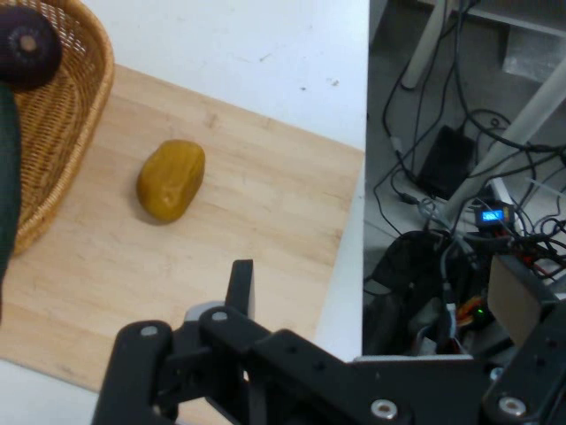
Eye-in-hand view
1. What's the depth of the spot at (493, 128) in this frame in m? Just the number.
1.61
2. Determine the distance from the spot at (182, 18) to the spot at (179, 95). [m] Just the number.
0.16
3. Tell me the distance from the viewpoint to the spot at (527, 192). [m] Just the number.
1.54
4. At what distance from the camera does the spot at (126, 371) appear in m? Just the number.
0.11
